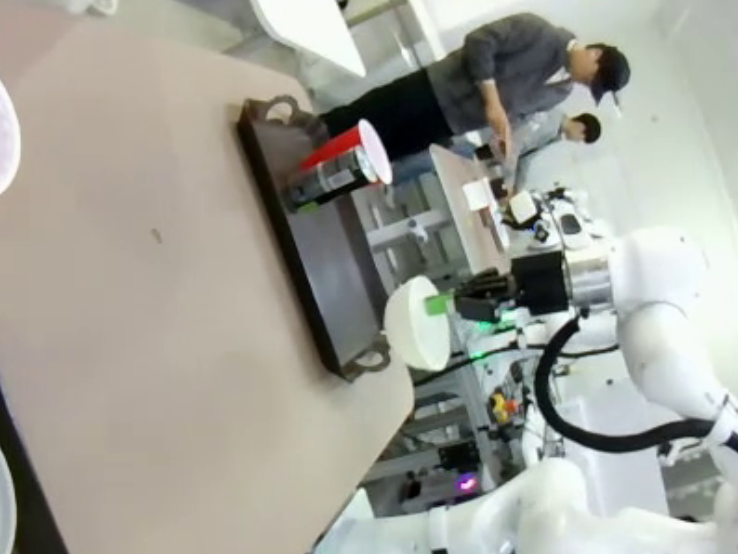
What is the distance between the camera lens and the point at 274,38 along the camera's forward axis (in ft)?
4.292

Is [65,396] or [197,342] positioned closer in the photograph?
[65,396]

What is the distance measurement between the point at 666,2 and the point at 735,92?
836mm

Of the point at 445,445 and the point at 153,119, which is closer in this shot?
the point at 153,119

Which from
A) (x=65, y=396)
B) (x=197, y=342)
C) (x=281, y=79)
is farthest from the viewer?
(x=281, y=79)

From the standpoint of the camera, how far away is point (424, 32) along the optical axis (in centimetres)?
392.2

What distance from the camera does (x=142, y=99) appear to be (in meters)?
0.654

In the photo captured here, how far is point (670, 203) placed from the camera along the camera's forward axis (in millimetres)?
4215

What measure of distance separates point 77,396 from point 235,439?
209 millimetres

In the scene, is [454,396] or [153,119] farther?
[454,396]

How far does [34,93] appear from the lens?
1.650 ft

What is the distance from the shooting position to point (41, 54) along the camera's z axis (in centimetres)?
52.4

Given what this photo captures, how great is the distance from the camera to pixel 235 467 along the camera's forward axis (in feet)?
2.041

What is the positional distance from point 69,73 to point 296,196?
37.9cm

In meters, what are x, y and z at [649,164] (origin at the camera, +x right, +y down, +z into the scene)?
(1.892, -0.774, 4.246)

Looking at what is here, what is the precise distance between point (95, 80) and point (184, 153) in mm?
141

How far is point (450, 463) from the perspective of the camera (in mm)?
2546

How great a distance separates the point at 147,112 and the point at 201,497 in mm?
391

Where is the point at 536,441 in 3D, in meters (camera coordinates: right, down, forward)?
(0.644, 0.603, 2.448)

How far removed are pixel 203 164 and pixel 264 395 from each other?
0.268m

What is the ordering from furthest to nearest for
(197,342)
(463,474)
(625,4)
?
(625,4) > (463,474) > (197,342)

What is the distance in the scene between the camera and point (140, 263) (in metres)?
0.577

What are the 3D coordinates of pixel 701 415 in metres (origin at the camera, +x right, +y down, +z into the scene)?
(0.368, 0.140, 0.667)
